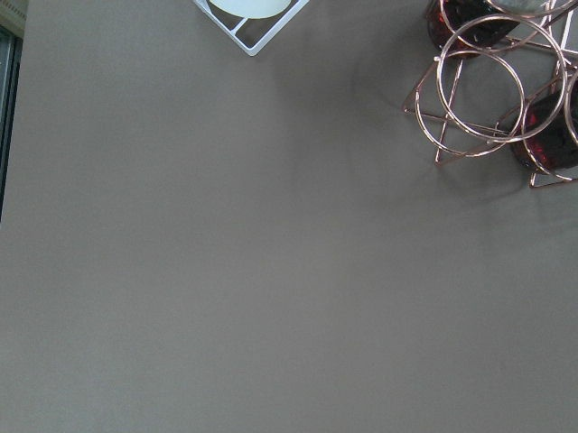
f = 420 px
The point at (191,100) is at a depth of 42 centimeters.
The point at (385,290) appears at a camera distance of 40 centimeters.
From where the picture was taken, the point at (365,142) is about 40 centimeters away.
